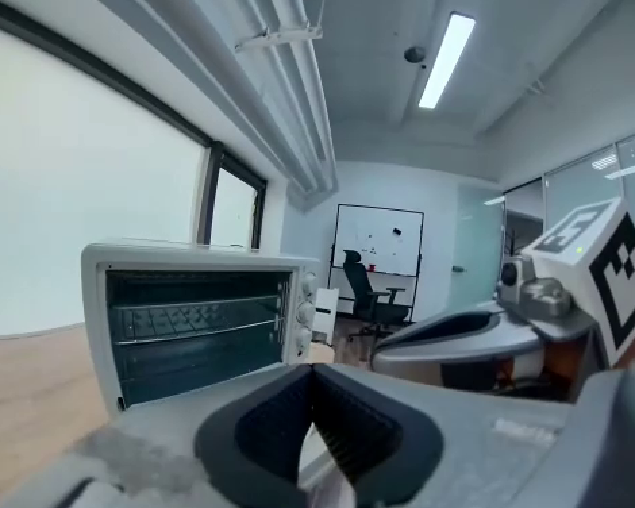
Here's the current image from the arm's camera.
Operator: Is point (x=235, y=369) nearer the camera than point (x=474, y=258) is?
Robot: Yes.
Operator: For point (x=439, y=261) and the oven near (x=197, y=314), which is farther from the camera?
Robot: Point (x=439, y=261).
